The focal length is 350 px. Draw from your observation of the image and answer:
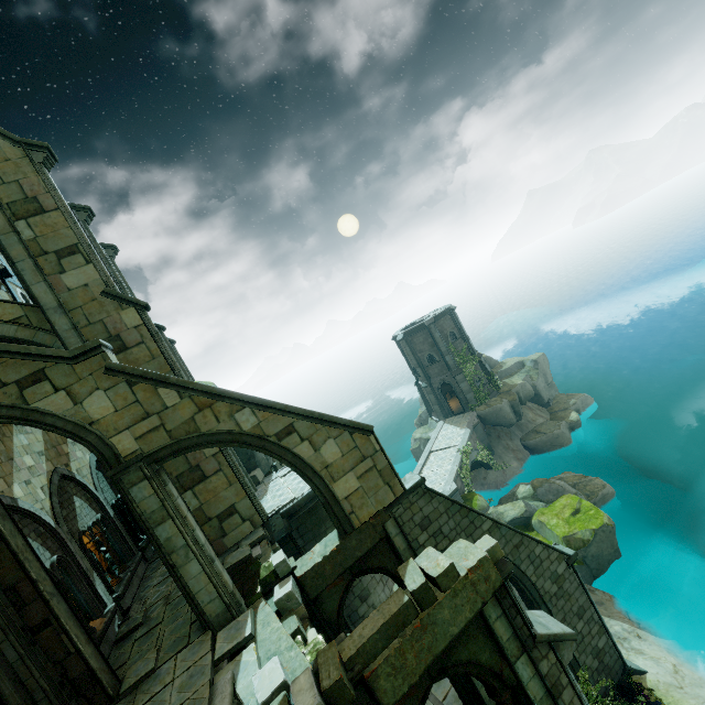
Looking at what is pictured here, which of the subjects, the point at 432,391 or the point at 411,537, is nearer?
the point at 411,537

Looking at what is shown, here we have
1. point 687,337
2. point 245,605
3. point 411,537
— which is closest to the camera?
point 245,605

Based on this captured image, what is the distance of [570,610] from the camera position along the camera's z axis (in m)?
12.6

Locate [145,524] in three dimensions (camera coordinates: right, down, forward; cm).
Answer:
(-489, 408, 834)

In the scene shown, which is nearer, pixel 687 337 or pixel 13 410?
pixel 13 410

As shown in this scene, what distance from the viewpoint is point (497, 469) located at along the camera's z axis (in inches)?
1198

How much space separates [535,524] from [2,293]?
3125 cm

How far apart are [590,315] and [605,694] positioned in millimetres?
77402

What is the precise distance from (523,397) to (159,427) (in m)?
33.8

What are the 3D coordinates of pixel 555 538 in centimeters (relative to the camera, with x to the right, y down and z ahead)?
(1093, 998, 1895)

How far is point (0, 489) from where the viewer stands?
998 cm

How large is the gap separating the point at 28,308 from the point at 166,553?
938cm

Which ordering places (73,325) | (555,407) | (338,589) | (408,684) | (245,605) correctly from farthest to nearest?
(555,407), (73,325), (338,589), (245,605), (408,684)

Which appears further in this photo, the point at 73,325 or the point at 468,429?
the point at 468,429

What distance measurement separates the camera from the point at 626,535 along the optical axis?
21156 millimetres

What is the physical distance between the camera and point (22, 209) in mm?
11852

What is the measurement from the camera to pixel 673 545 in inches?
796

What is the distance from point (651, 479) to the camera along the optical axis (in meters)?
26.9

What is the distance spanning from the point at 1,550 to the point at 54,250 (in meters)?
9.26

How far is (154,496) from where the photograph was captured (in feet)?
27.9

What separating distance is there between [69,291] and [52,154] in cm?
515

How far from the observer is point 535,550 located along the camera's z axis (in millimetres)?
12383

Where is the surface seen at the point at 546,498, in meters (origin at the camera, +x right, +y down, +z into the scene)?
(12.94, 9.71, 23.45)
